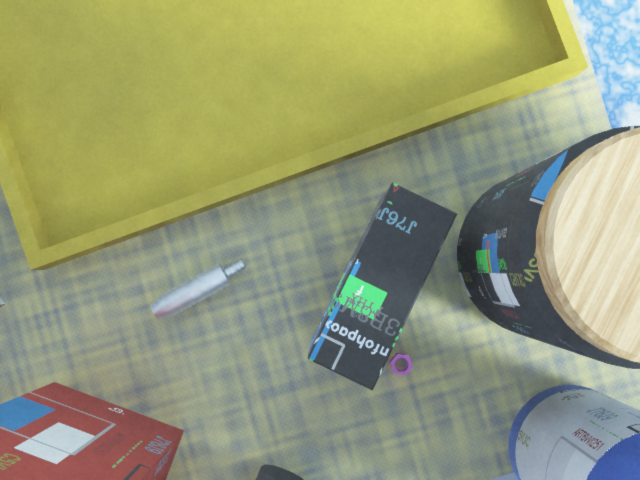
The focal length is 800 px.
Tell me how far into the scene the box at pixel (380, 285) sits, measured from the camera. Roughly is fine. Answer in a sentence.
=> Seen from the camera, the box at pixel (380, 285) lies at a depth of 32 cm.
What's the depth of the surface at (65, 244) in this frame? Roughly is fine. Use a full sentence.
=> The camera's distance to the surface at (65, 244) comes out to 38 cm.
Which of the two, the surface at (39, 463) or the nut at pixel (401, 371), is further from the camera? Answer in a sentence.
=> Of the surface at (39, 463) and the nut at pixel (401, 371), the one farther from the camera is the nut at pixel (401, 371).
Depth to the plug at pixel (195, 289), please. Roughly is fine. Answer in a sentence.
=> Seen from the camera, the plug at pixel (195, 289) lies at a depth of 38 cm.
